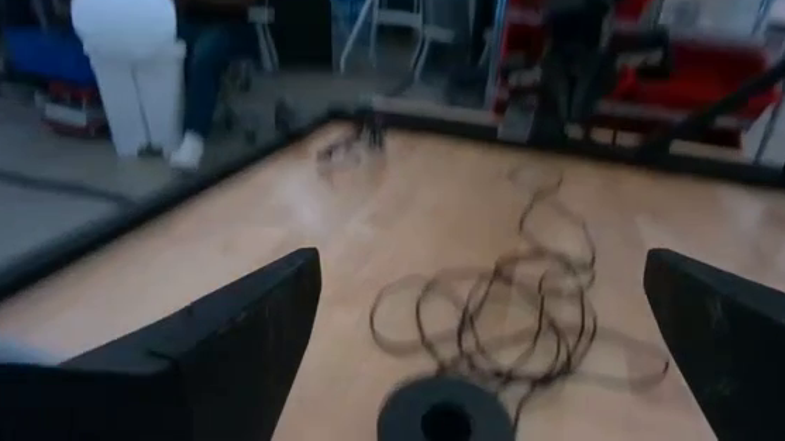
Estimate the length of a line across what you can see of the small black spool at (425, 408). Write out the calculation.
Real size ≈ 6.2 cm
Edges: (382, 408), (503, 408)
Size in pixels = 503 − 382 = 121 px
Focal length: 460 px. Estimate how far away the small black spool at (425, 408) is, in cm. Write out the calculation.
Depth = focal length × real size ÷ size in pixels = 460 × 6.2 ÷ 121 = 23.6 cm
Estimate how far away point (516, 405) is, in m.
0.279
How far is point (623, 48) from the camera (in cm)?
48.1
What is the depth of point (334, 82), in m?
4.102
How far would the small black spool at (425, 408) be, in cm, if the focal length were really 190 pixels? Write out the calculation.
Depth = focal length × real size ÷ size in pixels = 190 × 6.2 ÷ 121 = 9.7 cm
